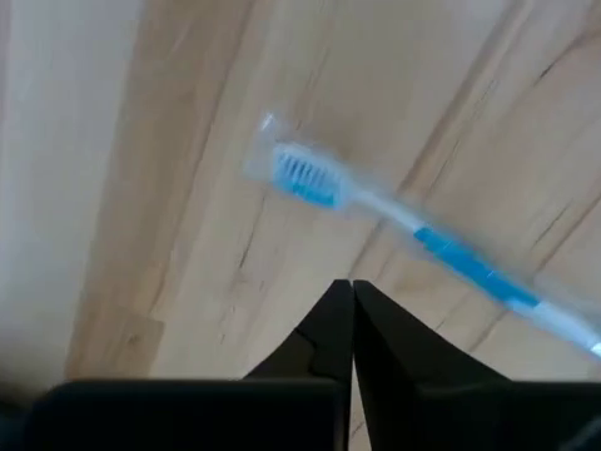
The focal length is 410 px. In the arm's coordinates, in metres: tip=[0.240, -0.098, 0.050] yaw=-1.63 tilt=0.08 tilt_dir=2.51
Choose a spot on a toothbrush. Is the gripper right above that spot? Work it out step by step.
Toothbrush: pixel (308, 176)
Where the gripper would land: (346, 208)
Error right in the image ~ -0.015 m
Error up in the image ~ 0.016 m
Image right, in the arm's axes = (cos(yaw), sin(yaw)) = (cos(-1.63), sin(-1.63)) = (-0.059, -0.998)
Image up, in the arm's axes = (-sin(yaw), cos(yaw)) = (0.998, -0.059)
Move = error right * image right + error up * image up = -0.015 * (-0.059, -0.998) + 0.016 * (0.998, -0.059) = (0.017, 0.014) m
New position = tip + move = (0.240, -0.098) + (0.017, 0.014) = (0.257, -0.084) m
Distance to move = sqrt(0.017**2 + 0.014**2) = 0.022 m
Lined up (within 0.02 m)? 0.022 >= 0.02, so no
